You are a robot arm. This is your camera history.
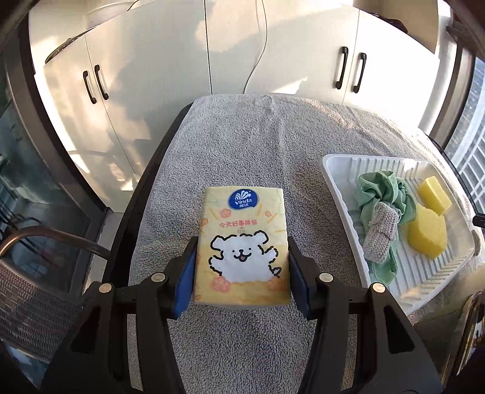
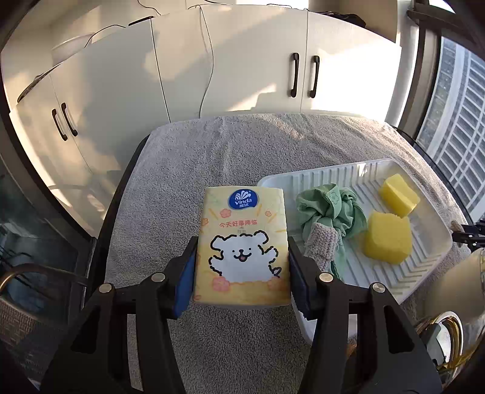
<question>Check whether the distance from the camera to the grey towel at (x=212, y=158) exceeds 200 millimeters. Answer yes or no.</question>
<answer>yes</answer>
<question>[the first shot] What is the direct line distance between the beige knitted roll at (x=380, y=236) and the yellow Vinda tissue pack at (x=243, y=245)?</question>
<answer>129 millimeters</answer>
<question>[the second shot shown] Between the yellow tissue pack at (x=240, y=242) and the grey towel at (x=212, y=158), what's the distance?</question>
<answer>226 millimeters</answer>
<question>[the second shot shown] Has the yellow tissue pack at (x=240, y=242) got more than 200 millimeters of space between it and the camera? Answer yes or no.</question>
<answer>no</answer>
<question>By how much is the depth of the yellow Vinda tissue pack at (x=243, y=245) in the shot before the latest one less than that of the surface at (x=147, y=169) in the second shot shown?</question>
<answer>196 millimeters</answer>
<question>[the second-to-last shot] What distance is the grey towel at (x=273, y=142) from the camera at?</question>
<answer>263 millimeters</answer>
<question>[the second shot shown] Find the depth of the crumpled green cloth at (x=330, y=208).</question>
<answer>177 millimeters</answer>
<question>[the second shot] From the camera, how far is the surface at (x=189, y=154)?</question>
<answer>315 millimeters</answer>
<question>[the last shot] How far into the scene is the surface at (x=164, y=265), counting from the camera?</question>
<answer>182 millimeters</answer>
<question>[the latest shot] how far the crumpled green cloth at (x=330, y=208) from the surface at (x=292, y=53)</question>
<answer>425 millimeters</answer>
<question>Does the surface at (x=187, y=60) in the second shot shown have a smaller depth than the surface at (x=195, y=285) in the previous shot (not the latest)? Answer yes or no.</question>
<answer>no</answer>
